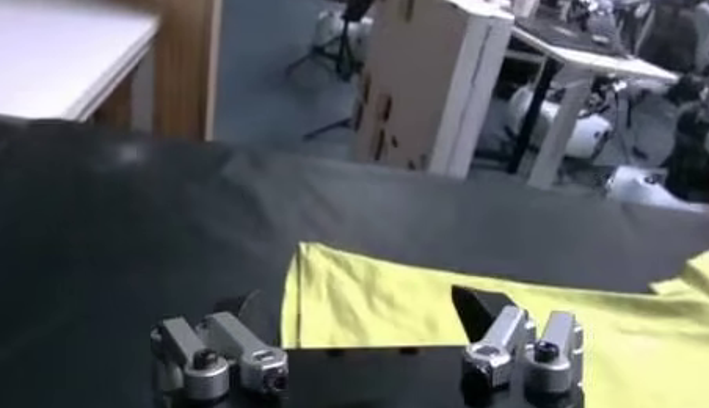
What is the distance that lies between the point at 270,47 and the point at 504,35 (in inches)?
82.05

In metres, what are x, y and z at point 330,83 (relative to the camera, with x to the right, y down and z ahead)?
(-0.131, -0.642, 2.726)

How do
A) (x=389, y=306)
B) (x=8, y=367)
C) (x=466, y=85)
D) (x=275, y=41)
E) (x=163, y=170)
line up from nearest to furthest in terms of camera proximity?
1. (x=8, y=367)
2. (x=389, y=306)
3. (x=163, y=170)
4. (x=466, y=85)
5. (x=275, y=41)

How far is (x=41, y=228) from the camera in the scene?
1.117 ft

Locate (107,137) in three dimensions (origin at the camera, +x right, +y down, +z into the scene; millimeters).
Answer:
(-218, -59, 445)

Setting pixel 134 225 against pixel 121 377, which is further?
pixel 134 225

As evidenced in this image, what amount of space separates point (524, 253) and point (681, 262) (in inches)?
6.14

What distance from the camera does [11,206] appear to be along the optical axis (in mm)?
352

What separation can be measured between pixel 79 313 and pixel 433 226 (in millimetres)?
268

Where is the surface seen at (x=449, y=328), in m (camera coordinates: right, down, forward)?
(0.062, 0.081, 0.342)

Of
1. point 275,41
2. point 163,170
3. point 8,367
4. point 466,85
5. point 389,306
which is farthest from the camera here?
point 275,41

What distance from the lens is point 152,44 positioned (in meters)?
1.06

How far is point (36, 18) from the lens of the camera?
0.67 m

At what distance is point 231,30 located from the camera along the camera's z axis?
310.1cm

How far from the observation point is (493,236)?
0.44 metres

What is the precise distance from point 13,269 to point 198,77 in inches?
30.98

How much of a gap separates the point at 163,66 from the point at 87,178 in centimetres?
74.1

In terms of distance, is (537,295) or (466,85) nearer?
(537,295)

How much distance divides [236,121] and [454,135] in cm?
119.4

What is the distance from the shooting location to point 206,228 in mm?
376

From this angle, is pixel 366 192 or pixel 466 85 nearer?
pixel 366 192

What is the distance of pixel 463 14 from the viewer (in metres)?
1.15

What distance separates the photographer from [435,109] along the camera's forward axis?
1297mm
